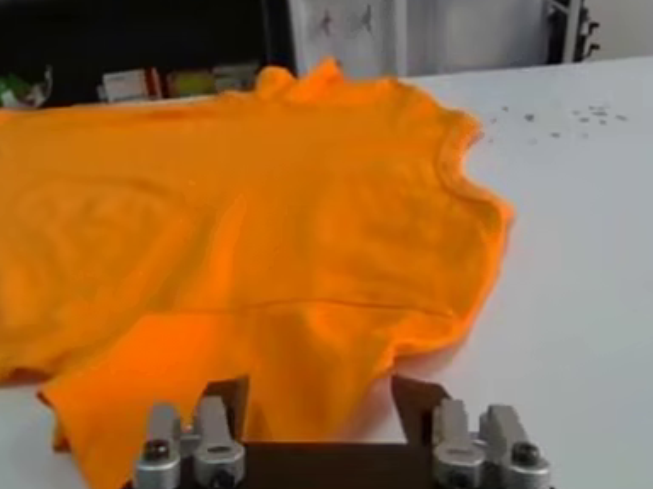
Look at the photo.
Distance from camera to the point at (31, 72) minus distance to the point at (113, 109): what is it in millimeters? by 1265 mm
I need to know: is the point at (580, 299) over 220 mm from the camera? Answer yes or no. yes
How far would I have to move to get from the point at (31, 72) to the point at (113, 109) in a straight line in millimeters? Roughly 1548 mm in a straight line.
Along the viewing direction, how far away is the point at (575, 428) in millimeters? It's about 223 mm away.
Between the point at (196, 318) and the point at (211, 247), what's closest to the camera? The closer one is the point at (196, 318).
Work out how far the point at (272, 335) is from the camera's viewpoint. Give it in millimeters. About 264 mm.
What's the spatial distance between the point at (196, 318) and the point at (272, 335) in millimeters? The distance is about 41 mm.
